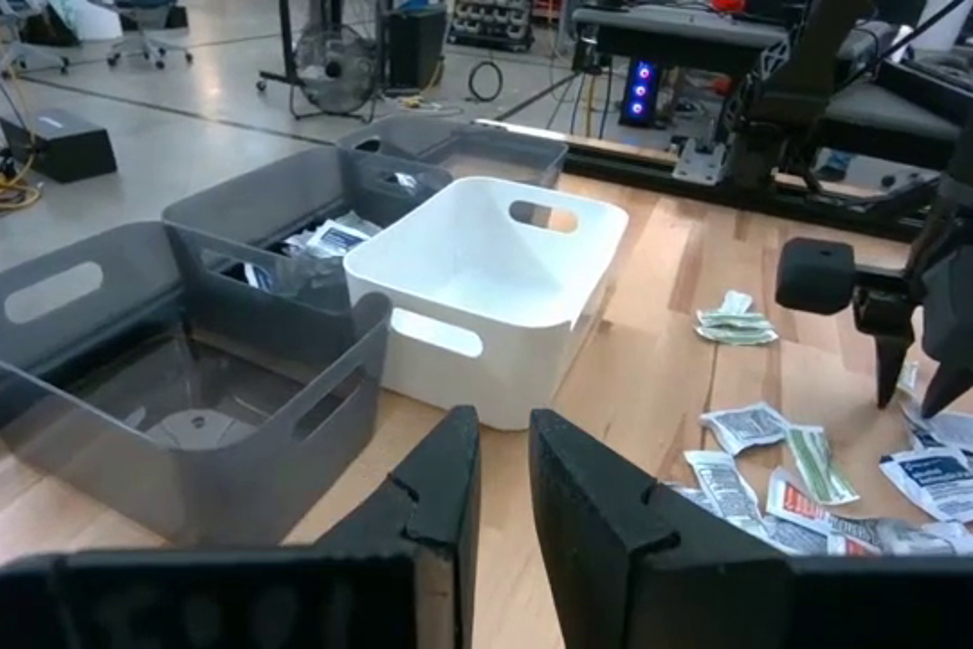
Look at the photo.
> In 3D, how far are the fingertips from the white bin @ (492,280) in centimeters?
40.0 cm
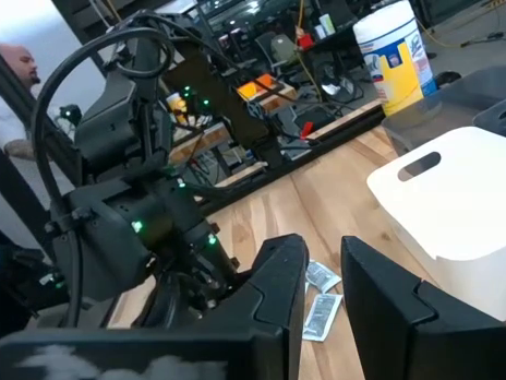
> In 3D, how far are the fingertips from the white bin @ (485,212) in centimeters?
34.3 cm
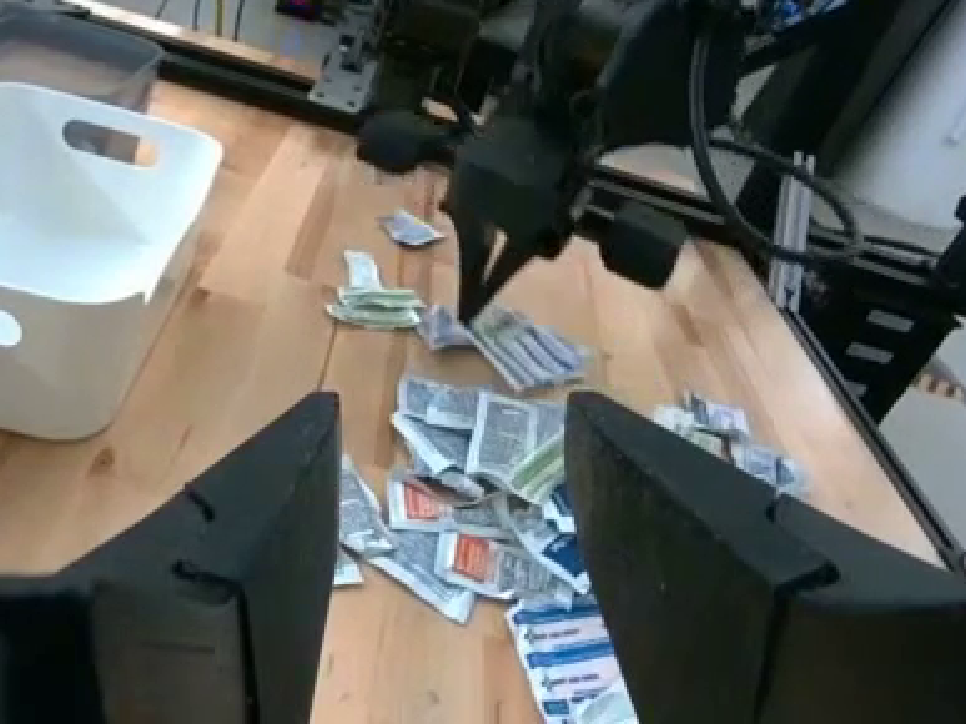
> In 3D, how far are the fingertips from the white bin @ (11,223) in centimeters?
39.9 cm
